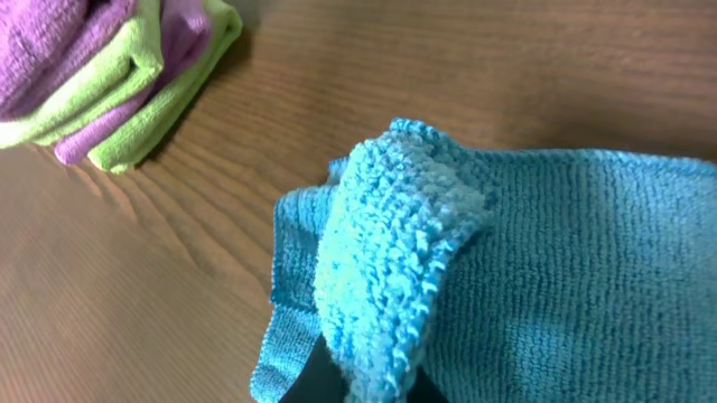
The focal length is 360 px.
When the surface at (497, 114) and the surface at (215, 384) are compared by camera distance, the farther is the surface at (215, 384).
Straight-line distance, the surface at (72, 84) to the surface at (255, 242): 15 centimetres.
In this image, the depth of the surface at (72, 84) is roughly 22 centimetres.
